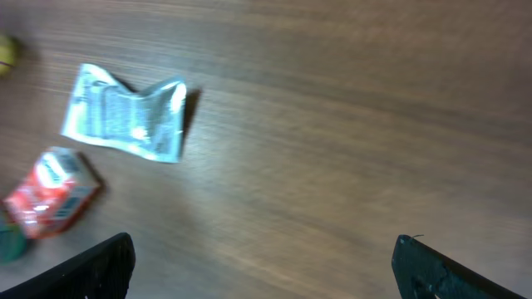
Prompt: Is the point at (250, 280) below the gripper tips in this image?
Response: yes

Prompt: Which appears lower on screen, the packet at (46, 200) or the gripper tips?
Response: the gripper tips

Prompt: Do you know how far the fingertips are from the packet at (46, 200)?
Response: approx 243 millimetres

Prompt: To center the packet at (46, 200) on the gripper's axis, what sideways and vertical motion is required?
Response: left 195 millimetres and down 71 millimetres

